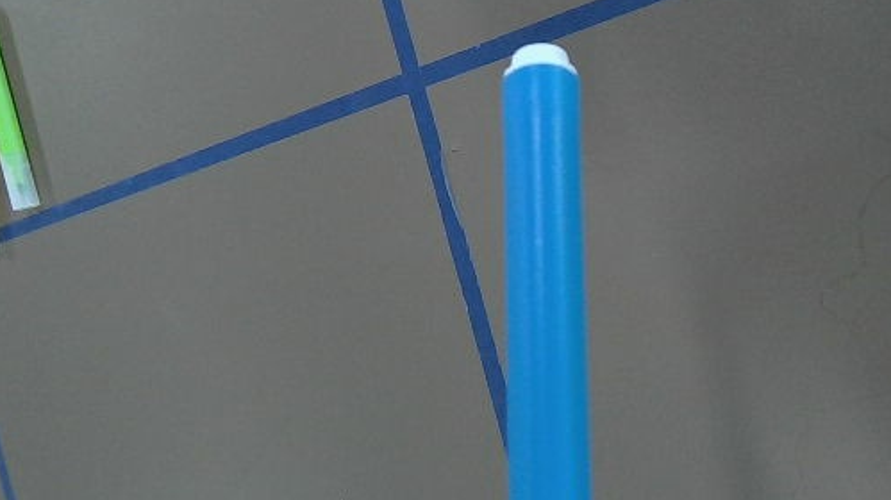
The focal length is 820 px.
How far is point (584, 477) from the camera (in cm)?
14.2
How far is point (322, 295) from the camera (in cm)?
43.7
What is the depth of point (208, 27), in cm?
44.9
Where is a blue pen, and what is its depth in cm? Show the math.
Pixel: (549, 461)
Edge pixels: (509, 339), (584, 337)
Size in the image = sqrt((584 - 509)^2 + (339 - 337)^2) = 75 px
Actual size: about 1.3 cm
Depth = focal length * actual size / size in the image = 820 * 1.3 / 75 = 14.2 cm
